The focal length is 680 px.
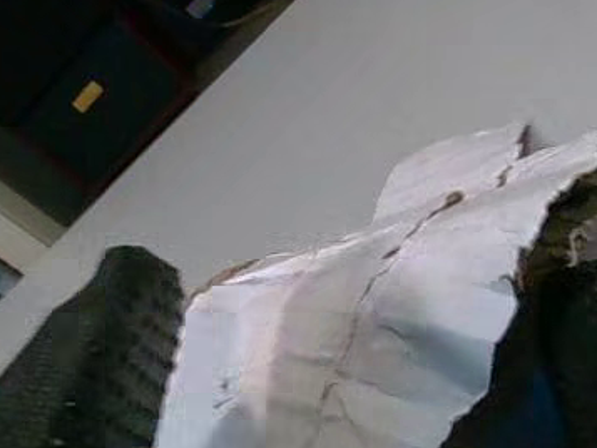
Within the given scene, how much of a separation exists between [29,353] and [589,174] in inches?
3.13

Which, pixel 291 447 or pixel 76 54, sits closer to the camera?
pixel 291 447

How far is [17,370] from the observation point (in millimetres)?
72

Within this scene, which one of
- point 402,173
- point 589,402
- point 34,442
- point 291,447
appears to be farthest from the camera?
point 402,173

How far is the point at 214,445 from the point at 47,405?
0.196 ft

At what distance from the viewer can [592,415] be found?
0.08m

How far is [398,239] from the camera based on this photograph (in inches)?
4.52

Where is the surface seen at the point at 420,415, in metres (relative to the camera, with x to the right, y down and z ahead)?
(0.017, 0.027, 0.095)

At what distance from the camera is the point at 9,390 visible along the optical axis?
69 mm

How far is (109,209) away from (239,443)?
324 millimetres

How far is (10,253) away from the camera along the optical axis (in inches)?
38.69

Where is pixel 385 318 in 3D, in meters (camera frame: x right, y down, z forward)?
(0.013, 0.014, 0.102)

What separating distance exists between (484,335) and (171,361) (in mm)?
47

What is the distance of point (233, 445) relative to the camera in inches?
4.58

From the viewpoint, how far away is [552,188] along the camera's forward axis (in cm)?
9.4

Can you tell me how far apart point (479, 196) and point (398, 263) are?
19 millimetres

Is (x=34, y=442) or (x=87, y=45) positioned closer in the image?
(x=34, y=442)

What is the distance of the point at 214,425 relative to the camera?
0.12 metres

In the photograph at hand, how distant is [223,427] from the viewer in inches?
4.74

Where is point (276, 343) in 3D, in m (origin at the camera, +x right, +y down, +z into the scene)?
(-0.004, 0.021, 0.120)

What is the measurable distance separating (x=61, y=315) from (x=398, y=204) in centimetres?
9.5

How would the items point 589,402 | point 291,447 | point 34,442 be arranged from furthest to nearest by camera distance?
point 291,447 → point 589,402 → point 34,442

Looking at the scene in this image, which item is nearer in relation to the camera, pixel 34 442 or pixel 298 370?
pixel 34 442
